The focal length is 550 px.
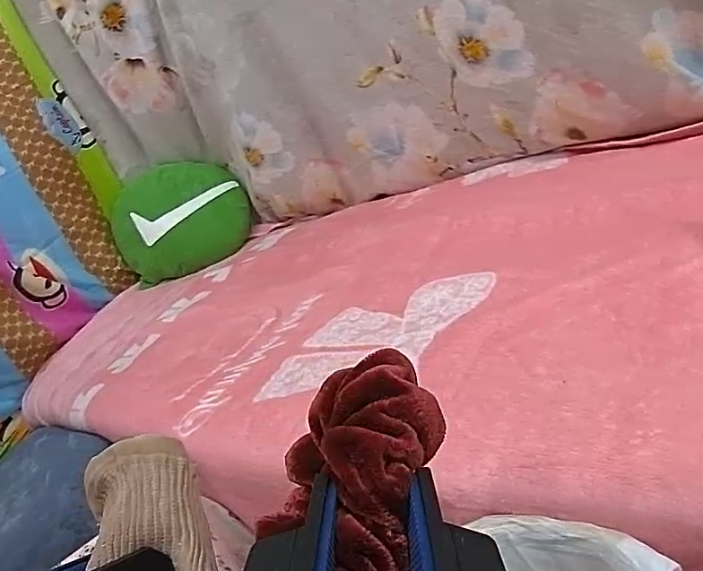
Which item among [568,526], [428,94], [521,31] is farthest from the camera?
[428,94]

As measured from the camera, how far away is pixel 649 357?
391mm

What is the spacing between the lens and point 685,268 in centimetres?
45.4

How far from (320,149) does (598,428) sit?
91.3 centimetres

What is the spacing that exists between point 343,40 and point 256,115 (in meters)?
0.29

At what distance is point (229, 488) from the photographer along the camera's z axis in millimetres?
581

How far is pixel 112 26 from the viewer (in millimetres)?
1105

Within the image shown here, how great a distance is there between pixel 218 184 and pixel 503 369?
1.02m

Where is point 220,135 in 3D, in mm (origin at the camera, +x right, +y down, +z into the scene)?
(-310, -361, 1269)

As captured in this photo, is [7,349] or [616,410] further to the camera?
[7,349]

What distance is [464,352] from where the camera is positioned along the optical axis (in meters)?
0.52

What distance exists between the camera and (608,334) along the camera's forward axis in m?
0.44

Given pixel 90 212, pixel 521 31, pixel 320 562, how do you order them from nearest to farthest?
1. pixel 320 562
2. pixel 521 31
3. pixel 90 212

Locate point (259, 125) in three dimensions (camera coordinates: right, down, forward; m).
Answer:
(-0.197, -0.347, 1.158)

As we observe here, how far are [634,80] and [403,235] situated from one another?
43.9 cm

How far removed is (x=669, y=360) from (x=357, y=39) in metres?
0.78

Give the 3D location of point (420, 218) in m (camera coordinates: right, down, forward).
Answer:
(0.110, -0.110, 0.897)

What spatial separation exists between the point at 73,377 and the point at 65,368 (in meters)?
0.08

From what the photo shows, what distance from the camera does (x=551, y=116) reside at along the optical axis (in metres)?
0.85

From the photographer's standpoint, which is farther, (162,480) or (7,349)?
(7,349)

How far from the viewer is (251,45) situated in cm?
103.3

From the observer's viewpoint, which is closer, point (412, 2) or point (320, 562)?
point (320, 562)

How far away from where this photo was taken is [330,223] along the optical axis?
1075mm
